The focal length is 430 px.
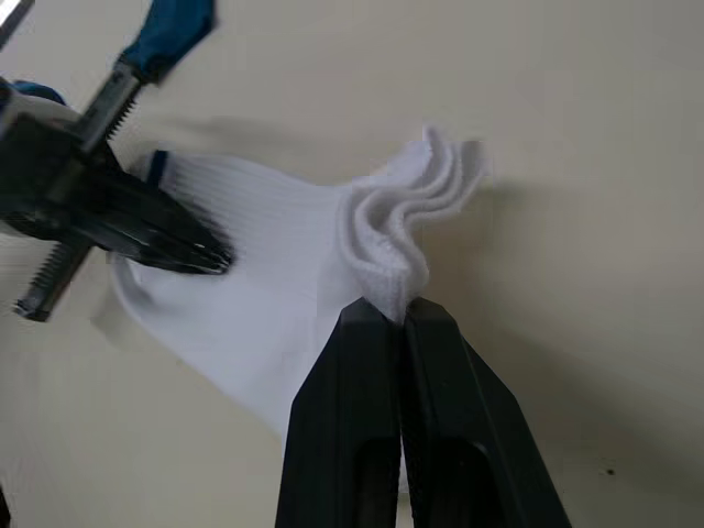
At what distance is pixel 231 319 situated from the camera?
0.542 ft

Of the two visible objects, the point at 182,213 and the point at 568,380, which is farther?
the point at 182,213

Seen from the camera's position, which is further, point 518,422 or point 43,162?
point 43,162

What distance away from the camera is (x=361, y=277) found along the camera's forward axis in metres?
0.086

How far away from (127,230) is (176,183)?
51 mm

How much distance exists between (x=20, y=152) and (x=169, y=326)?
89 mm

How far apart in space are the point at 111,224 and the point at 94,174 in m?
0.025

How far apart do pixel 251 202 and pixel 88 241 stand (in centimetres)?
8.8

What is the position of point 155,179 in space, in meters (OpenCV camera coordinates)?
(-0.099, -0.041, 0.221)

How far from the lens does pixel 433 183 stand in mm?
106

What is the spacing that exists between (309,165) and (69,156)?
9.7cm

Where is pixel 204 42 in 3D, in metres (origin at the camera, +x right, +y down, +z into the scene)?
(-0.094, -0.141, 0.279)

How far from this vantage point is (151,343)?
0.189 m

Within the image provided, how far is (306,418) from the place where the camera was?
0.063 m

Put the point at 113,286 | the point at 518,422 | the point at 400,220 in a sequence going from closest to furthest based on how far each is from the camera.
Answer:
the point at 518,422, the point at 400,220, the point at 113,286

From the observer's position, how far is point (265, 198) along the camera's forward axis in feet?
0.585

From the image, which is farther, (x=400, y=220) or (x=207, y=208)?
(x=207, y=208)

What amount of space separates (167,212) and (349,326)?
5.04 inches

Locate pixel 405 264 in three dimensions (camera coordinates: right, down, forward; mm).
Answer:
(11, 1, 85)

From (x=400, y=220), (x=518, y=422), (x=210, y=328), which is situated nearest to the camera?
(x=518, y=422)

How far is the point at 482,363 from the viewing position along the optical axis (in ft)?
0.228

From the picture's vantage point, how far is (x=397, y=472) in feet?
0.201

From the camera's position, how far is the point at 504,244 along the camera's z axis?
0.121 meters
